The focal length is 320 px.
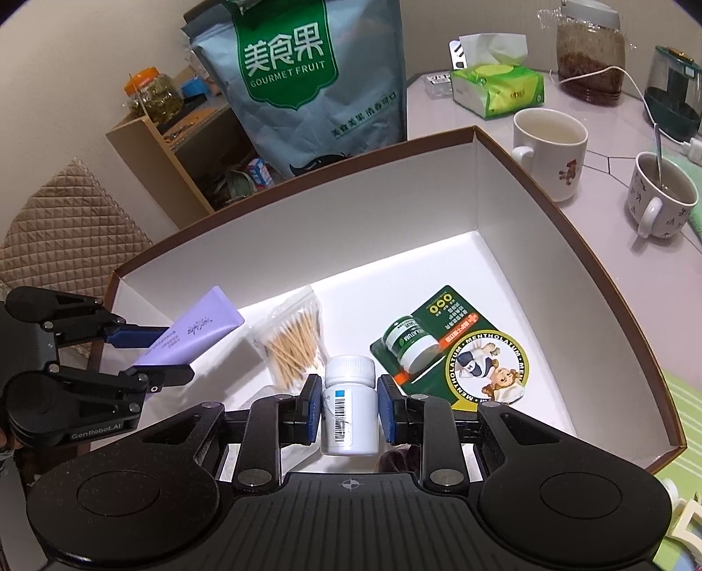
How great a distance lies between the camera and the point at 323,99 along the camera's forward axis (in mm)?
213

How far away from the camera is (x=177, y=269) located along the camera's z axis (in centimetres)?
26.9

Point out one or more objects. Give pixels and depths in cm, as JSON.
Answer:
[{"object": "white box", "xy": [351, 229], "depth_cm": 27.4}, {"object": "snack bag", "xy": [303, 74], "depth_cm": 20.0}, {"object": "cotton swabs", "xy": [296, 343], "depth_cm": 26.9}, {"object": "white pill bottle", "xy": [349, 406], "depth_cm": 12.0}]

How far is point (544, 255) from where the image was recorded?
17.9 cm

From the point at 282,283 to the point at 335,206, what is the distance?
99mm

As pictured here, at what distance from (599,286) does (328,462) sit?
0.680 feet

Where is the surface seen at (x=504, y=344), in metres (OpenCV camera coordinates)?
(0.120, 0.032, 0.234)

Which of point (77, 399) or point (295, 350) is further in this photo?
point (295, 350)

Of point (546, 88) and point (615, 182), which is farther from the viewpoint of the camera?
point (546, 88)

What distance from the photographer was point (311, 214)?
0.254 m

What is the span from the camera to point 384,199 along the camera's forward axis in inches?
10.02

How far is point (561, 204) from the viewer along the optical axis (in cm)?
29.7

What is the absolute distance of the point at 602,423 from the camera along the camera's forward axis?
142 mm

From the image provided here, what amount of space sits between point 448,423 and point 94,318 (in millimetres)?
238

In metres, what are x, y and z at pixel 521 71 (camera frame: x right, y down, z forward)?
(0.277, -0.372, 0.374)

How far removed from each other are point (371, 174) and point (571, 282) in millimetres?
159

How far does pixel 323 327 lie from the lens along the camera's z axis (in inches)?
11.44

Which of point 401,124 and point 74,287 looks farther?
point 74,287
